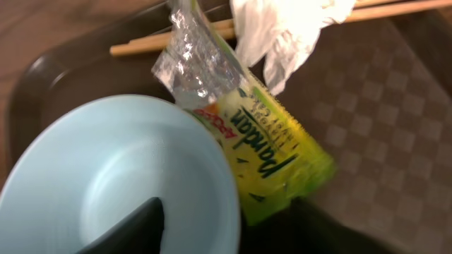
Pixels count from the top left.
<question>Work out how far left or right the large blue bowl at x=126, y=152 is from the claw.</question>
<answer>Left: 6.8 cm.</answer>
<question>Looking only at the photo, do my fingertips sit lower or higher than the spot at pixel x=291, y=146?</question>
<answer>Lower.</answer>
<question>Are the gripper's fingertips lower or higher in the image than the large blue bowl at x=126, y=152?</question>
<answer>Lower.</answer>
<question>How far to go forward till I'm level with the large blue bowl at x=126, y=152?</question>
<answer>6.0 cm.</answer>
